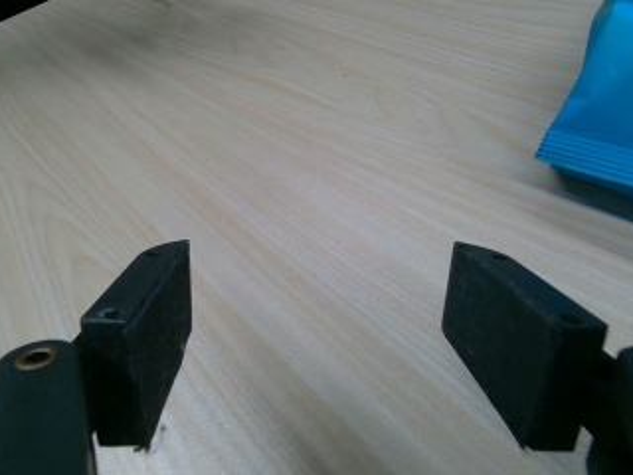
The spot at (70, 301) lies at roughly 174mm from the camera.
The spot at (84, 238) lies at roughly 199mm from the camera.
The spot at (412, 341) lies at roughly 145mm from the camera.
The spot at (515, 428) lies at roughly 78mm from the camera.
The spot at (384, 161) lies at roughly 206mm from the camera.
The spot at (517, 56) lies at roughly 248mm from the camera.
